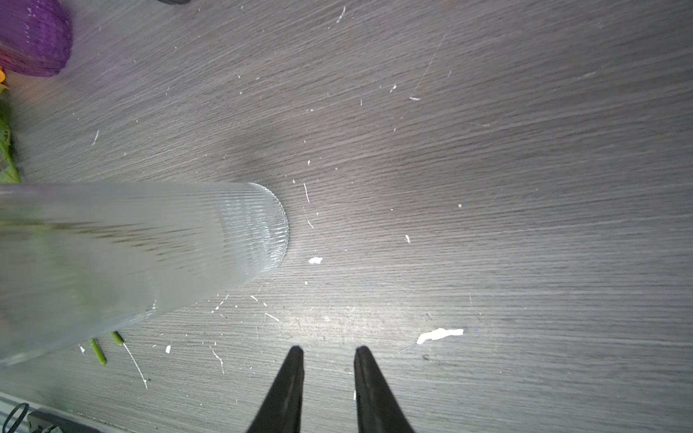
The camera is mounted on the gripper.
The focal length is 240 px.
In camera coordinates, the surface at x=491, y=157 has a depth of 17.1 centimetres.
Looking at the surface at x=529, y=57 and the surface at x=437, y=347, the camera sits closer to the surface at x=529, y=57.
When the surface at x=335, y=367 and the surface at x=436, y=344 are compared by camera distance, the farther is the surface at x=335, y=367.
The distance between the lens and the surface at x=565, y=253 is 16.1 centimetres.
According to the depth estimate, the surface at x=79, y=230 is 10.1 centimetres from the camera.
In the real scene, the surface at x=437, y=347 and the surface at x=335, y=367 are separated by 9.1 centimetres, point to point.
